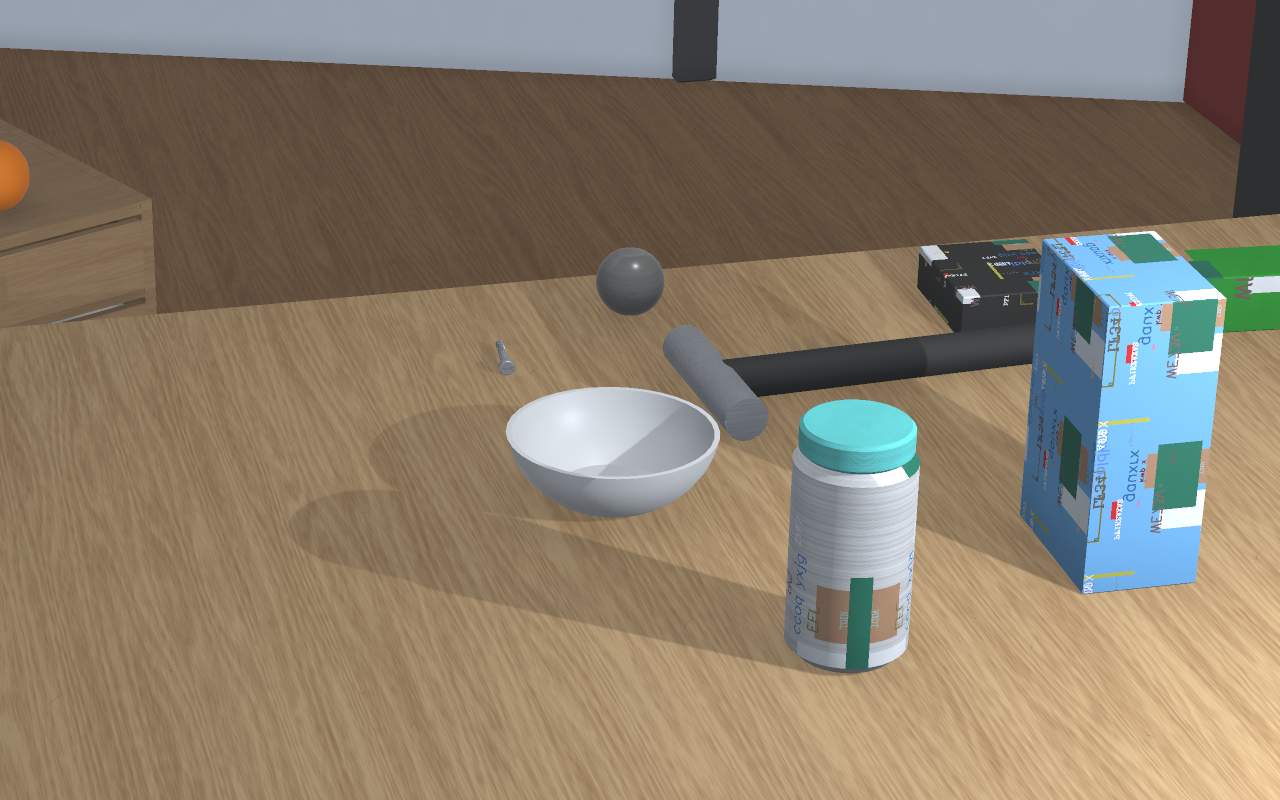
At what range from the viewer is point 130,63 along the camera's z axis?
17.150ft

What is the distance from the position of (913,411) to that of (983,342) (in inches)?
2.87

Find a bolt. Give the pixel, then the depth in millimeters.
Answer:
(504, 362), 1869 millimeters

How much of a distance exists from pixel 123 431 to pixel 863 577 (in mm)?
488

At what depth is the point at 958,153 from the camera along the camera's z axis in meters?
4.924

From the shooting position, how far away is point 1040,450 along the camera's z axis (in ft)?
5.511

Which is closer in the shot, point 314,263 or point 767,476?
point 767,476

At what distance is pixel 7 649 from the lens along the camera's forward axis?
1.560 m

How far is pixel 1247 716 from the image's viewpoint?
1.528 m

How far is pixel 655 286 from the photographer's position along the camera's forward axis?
1940 millimetres

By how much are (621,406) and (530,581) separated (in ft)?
0.537

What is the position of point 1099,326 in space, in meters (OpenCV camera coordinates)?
(0.233, -0.037, 1.583)

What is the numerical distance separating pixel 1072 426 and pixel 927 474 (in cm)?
15.0

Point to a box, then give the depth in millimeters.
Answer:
(981, 283), 1943 millimeters

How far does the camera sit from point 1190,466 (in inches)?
63.81

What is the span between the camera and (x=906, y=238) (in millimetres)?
4593

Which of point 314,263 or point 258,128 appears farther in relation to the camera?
point 258,128

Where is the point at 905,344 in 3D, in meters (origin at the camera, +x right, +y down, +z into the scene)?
(0.159, -0.033, 1.867)
